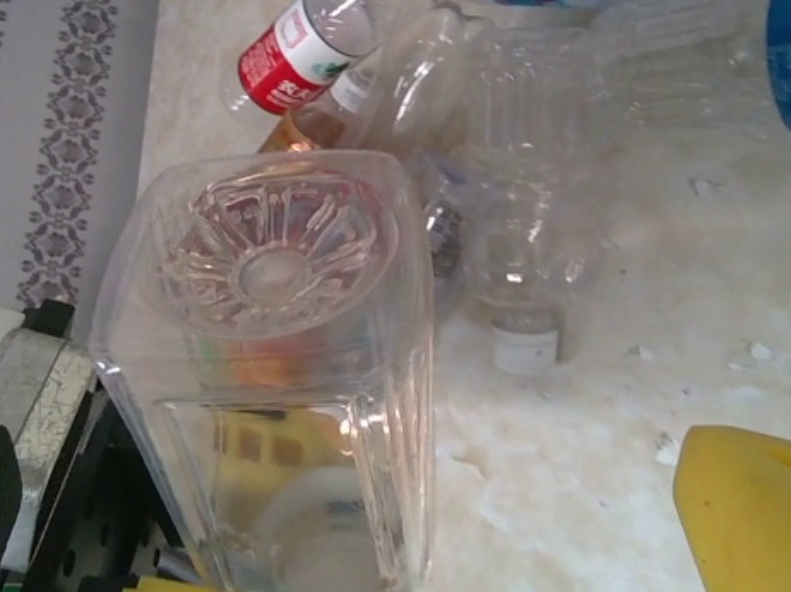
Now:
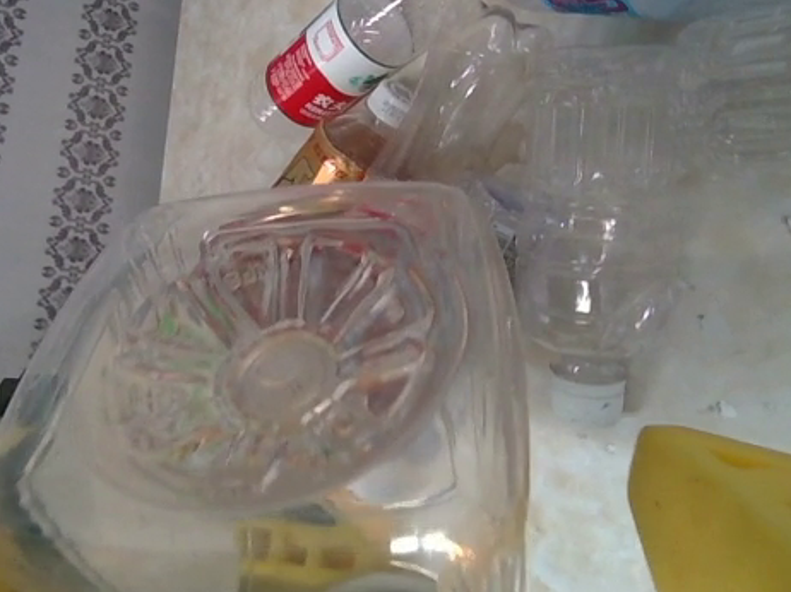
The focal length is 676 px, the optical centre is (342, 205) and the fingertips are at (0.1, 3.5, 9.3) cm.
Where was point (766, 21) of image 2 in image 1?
[662, 4]
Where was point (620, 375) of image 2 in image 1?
[552, 325]
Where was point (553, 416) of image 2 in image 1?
[497, 369]
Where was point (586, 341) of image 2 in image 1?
[521, 294]
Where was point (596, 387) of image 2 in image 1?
[531, 336]
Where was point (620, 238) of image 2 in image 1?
[548, 200]
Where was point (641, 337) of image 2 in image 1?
[570, 291]
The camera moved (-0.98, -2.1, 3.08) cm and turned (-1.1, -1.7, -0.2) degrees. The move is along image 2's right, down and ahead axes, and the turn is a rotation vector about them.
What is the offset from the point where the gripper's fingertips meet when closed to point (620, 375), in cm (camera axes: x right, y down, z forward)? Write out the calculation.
Same point in image 1: (552, 325)
Lens distortion: small
Corrected for the turn = (552, 325) rotated by (1.1, 1.7, 0.2) degrees = (573, 314)
Parallax in y = 314 - 375 = -61 px
Pixels from centre = 314 - 205 = 109 px
Depth = (focal length · move down - pixels from centre · move ahead) / parallax = (676 · (-2.1) - 109 · 3.08) / (-61) = (-1419.6 - 335.72) / (-61) = -1755.32 / (-61) = 28.8 cm
Right of the camera = (x - centre x) · depth / focal length = (620 - 342) · 28.8 / 676 = 11.8 cm
Down from the camera = (y - centre y) · depth / focal length = (375 - 205) · 28.8 / 676 = 7.2 cm
Offset = (right, down, depth) - fingertips = (11.8, 7.2, 28.8) - (0.1, 3.5, 9.3) = (11.7, 3.7, 19.5) cm
Is that point where the fingertips would close? no
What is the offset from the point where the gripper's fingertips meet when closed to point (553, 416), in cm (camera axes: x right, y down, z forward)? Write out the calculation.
Same point in image 1: (497, 369)
Lens distortion: small
Corrected for the turn = (497, 369) rotated by (1.1, 1.7, 0.2) degrees = (517, 357)
Parallax in y = 357 - 416 = -59 px
Pixels from centre = 357 - 205 = 152 px
Depth = (focal length · move down - pixels from centre · move ahead) / parallax = (676 · (-2.1) - 152 · 3.08) / (-59) = (-1419.6 - 468.16) / (-59) = -1887.76 / (-59) = 32.0 cm
Right of the camera ≈ 10.1 cm
Down from the camera ≈ 10.1 cm
Offset = (right, down, depth) - fingertips = (10.1, 10.1, 32.0) - (0.1, 3.5, 9.3) = (10.0, 6.6, 22.7) cm
Is that point where the fingertips would close? no
